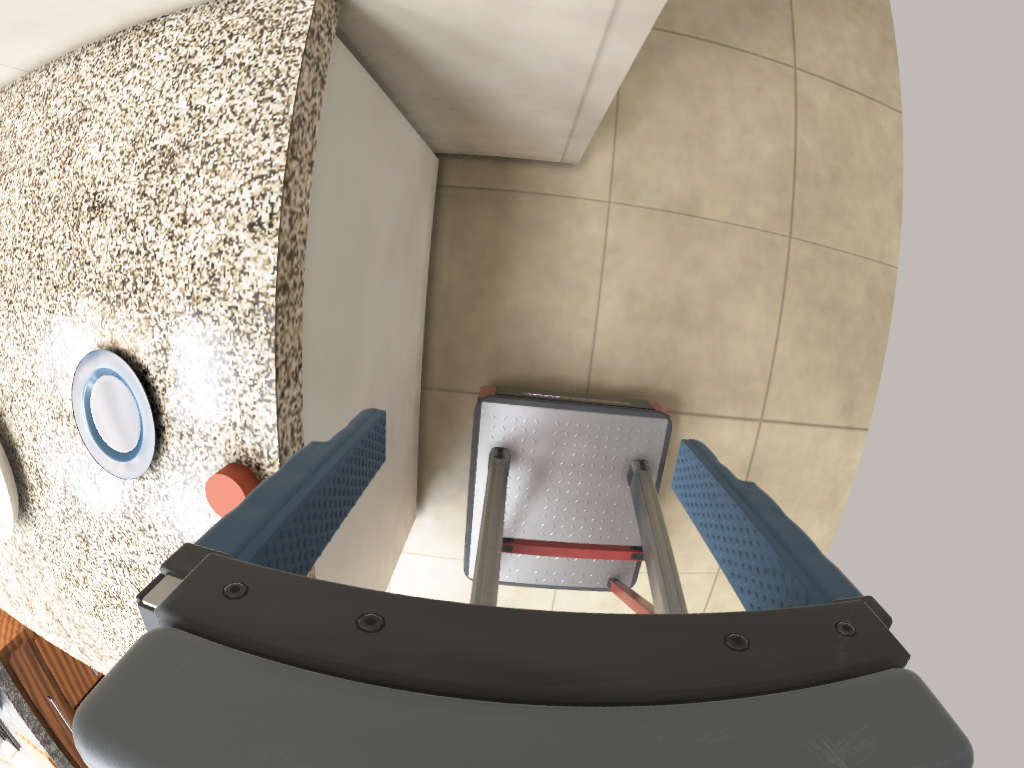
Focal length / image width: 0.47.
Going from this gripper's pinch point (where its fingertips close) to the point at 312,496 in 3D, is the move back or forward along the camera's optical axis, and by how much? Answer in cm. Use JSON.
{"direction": "back", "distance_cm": 8.0}

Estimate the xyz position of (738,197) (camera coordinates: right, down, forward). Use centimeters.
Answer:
(68.7, -56.5, 127.5)

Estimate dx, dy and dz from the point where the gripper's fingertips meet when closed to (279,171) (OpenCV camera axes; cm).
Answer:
(-24.9, -24.8, 21.8)

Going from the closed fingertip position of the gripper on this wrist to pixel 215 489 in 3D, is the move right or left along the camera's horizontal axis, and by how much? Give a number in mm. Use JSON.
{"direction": "left", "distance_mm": 349}

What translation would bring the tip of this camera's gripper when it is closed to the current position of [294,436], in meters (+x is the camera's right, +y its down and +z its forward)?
(-0.270, 0.034, 0.329)

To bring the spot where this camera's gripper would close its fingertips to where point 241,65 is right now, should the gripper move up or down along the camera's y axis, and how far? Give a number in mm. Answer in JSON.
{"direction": "up", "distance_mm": 382}

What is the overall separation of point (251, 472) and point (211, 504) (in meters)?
0.065

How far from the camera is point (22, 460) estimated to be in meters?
0.524

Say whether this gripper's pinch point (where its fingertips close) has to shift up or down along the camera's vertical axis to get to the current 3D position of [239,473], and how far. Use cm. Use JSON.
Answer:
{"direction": "down", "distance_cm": 7.3}

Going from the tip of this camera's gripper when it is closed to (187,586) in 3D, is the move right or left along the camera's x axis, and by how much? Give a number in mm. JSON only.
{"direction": "left", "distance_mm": 63}

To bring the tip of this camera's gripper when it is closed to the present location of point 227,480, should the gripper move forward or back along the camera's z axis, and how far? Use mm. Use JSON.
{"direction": "forward", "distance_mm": 262}

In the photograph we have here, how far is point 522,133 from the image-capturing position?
1014 mm

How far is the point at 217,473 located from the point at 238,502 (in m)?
0.041

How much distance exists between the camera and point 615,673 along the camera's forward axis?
0.195 feet

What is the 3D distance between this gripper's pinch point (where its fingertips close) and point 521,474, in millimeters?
1106

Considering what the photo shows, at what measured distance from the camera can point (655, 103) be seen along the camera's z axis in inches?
47.94

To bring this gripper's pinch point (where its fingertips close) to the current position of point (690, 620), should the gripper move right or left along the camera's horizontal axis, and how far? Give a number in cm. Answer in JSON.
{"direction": "right", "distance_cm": 2.1}

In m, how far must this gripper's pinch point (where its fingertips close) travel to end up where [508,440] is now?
1.069

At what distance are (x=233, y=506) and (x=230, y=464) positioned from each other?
5.1 cm

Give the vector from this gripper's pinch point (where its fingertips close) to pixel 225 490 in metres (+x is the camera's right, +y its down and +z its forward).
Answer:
(-0.334, 0.092, 0.265)
